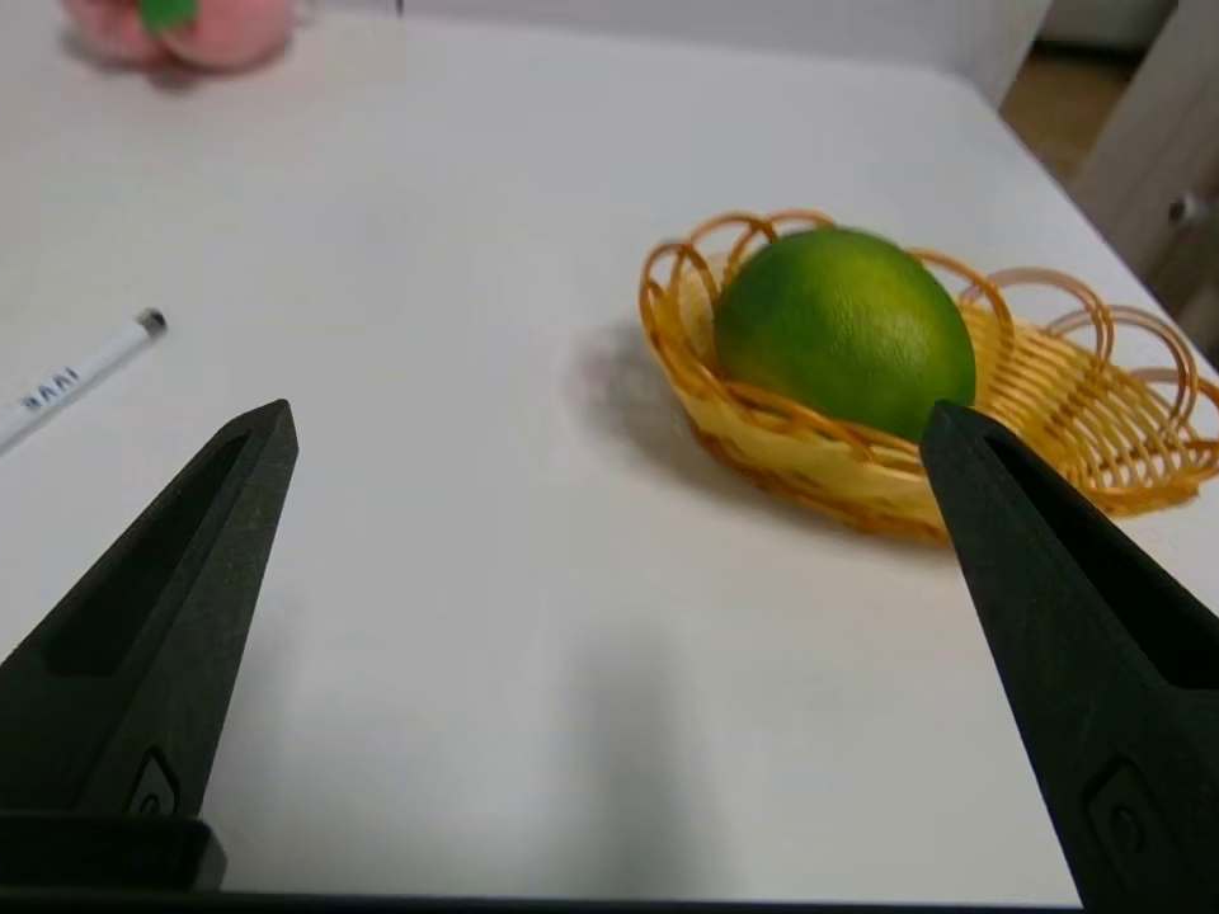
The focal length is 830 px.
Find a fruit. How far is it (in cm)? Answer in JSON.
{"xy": [845, 326], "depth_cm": 23.3}
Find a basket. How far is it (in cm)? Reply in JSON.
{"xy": [1101, 392], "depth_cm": 24.8}
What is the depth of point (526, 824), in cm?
20.5
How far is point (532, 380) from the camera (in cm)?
31.4
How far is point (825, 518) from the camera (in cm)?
27.8
